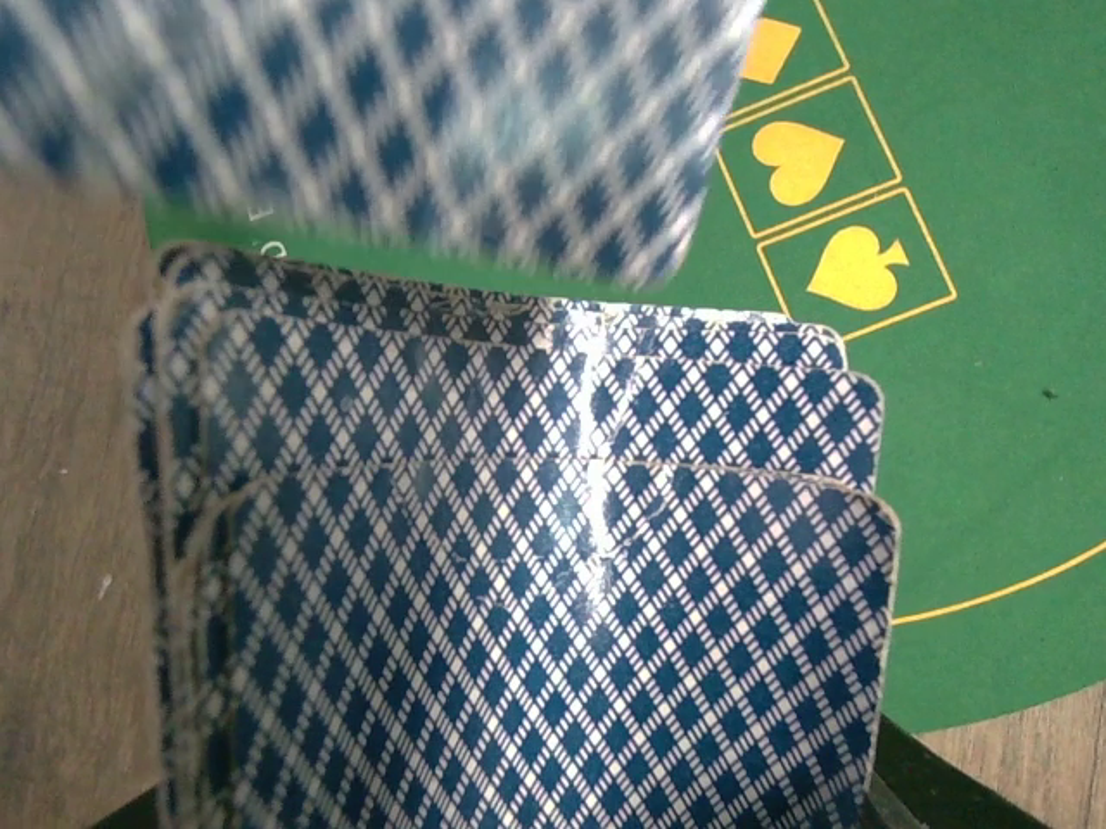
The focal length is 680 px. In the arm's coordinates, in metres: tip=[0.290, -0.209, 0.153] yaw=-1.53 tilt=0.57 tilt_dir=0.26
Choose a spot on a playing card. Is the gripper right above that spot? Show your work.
Playing card: at (693, 689)
Going straight down, the gripper lands at: (564, 667)
Error right in the picture ≈ 0.017 m
Error up in the picture ≈ 0.005 m (measured in the arm's xy plane; from this camera angle, the point appears below the landing spot)
Picture right, in the arm's axes = (cos(yaw), sin(yaw)) = (cos(-1.53), sin(-1.53)) = (0.041, -0.999)
Picture up, in the arm's axes = (-sin(yaw), cos(yaw)) = (0.999, 0.041)
Move = error right · picture right + error up · picture up = 0.017 · (0.041, -0.999) + 0.005 · (0.999, 0.041) = (0.006, -0.017) m
Target = tip + move = (0.290, -0.209) + (0.006, -0.017) = (0.296, -0.226) m
Distance to move = √(0.006² + (-0.017)²) = 0.018 m
Lined up (within 0.02 m)? 0.018 < 0.02, so yes
